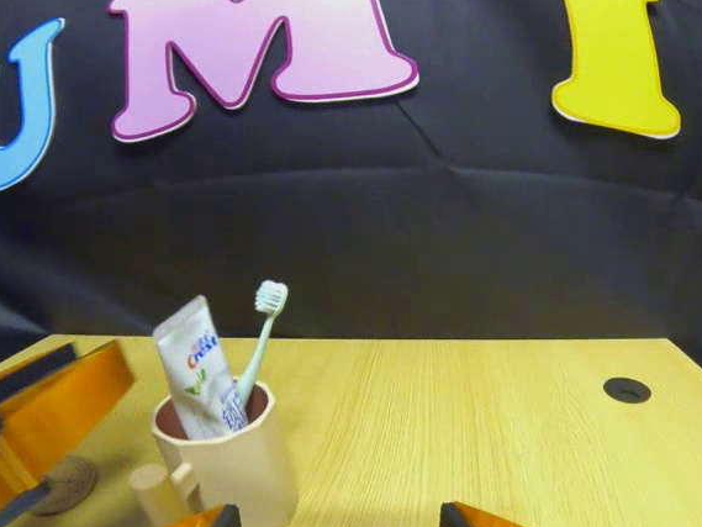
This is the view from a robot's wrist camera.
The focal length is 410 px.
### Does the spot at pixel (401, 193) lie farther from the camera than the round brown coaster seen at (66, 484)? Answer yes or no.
Yes.

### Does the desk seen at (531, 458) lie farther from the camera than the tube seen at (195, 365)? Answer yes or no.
Yes.

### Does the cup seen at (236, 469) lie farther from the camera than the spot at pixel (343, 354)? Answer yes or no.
No.

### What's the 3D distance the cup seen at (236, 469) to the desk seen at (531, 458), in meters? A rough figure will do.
Roughly 0.20 m.

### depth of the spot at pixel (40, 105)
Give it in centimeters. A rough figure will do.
Roughly 38 cm.

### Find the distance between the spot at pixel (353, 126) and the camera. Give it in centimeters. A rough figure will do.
Roughly 39 cm.

